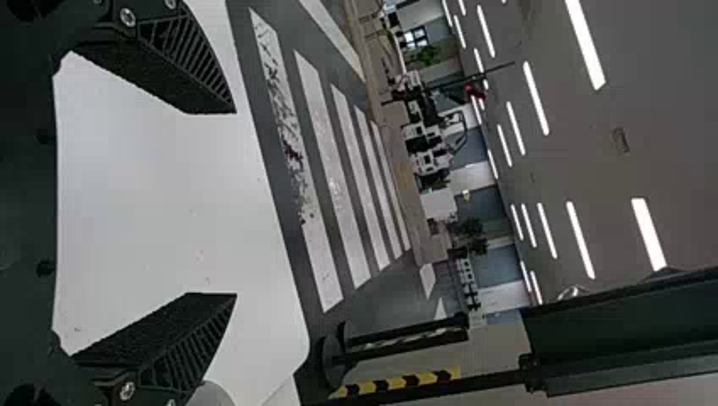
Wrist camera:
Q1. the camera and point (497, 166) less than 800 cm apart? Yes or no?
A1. No

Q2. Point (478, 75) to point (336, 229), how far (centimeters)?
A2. 445.7 cm

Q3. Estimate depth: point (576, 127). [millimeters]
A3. 4745 mm

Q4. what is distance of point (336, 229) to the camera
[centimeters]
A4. 314.9 cm

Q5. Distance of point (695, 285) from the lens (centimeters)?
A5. 128.0 cm

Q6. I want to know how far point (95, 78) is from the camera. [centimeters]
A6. 39.1 cm

